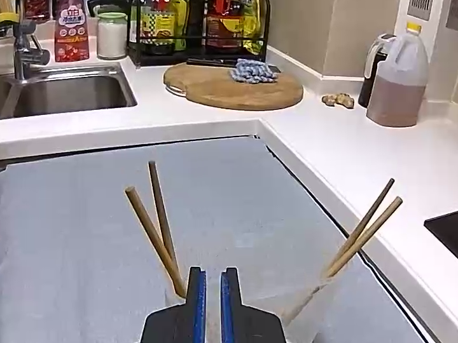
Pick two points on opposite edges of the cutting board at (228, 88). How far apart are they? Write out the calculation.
Physical span: about 33.1 cm
Edges: (164, 82), (302, 95)
Span in pixels = sqrt((302 - 164)^2 + (95 - 82)^2) = 139 px
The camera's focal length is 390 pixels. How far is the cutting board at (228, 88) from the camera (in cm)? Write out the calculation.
Distance = focal length * physical span / span in pixels = 390 * 33.1 / 139 = 92.9 cm
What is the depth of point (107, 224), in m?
0.55
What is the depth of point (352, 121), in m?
0.84
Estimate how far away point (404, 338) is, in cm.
40.6
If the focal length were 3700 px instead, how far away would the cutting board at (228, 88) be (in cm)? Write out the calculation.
Distance = focal length * physical span / span in pixels = 3700 * 33.1 / 139 = 881.1 cm
